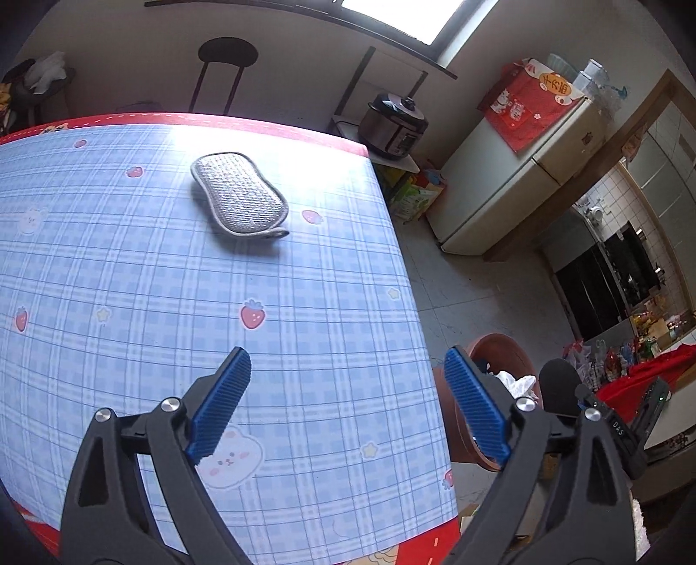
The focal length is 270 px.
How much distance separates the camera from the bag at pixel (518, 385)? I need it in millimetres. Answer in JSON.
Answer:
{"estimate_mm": 391}
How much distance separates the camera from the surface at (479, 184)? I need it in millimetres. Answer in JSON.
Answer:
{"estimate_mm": 1353}
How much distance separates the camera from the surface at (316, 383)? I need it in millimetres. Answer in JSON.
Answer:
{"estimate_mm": 242}
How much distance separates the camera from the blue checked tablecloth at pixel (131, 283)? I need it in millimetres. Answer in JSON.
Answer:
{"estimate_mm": 205}
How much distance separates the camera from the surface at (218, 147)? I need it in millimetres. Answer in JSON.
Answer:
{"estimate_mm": 344}
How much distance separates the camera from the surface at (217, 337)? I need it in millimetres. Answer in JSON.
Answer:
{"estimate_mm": 224}
